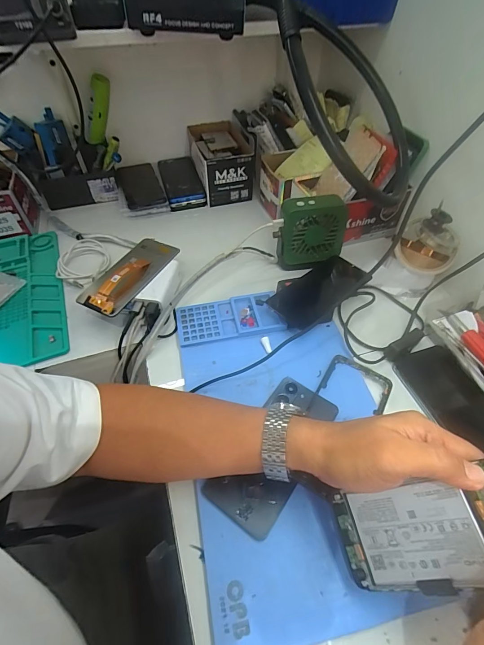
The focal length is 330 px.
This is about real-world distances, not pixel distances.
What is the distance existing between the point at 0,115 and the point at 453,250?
788 millimetres

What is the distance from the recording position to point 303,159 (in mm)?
599

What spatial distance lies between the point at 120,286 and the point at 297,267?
0.917 ft

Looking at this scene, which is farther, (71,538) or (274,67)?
(274,67)

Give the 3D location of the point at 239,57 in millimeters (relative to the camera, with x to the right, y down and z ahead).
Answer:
(-4, -430, 537)

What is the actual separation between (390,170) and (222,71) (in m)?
0.330

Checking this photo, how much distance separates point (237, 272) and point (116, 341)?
220 mm

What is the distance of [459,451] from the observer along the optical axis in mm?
242

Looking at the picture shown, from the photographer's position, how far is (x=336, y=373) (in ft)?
1.376

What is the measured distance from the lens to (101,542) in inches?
18.02

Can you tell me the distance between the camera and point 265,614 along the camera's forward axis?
10.77 inches

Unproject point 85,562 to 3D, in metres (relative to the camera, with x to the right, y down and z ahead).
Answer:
(-0.199, 0.305, 0.421)

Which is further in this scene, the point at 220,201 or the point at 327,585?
the point at 220,201

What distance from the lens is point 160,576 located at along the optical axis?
1.391ft

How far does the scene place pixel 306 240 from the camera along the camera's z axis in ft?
1.683

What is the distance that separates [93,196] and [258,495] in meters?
0.639

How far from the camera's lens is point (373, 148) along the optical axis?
481 mm

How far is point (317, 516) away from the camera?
318 millimetres

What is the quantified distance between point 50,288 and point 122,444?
0.328 m

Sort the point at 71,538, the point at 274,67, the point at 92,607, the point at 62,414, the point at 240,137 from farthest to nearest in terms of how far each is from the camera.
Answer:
the point at 240,137 > the point at 274,67 > the point at 71,538 > the point at 92,607 > the point at 62,414

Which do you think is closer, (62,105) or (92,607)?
(92,607)

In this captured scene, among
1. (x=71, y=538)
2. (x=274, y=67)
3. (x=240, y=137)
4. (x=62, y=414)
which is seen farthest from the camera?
(x=240, y=137)

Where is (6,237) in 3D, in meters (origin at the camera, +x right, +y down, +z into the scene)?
(-0.419, -0.152, 0.591)
